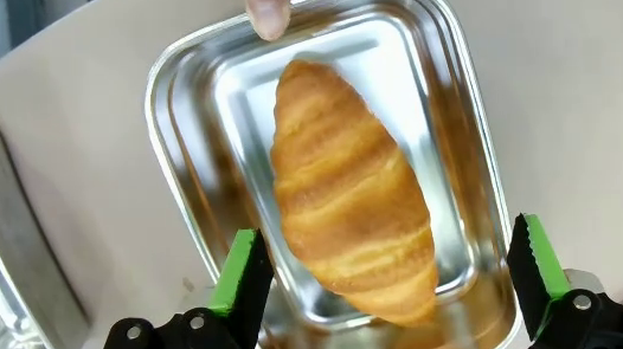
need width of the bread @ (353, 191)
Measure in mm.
63 mm
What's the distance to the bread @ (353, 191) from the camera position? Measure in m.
0.177 m
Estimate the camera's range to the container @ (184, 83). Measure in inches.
6.9 in
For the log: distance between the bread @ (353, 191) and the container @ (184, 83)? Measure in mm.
86 mm
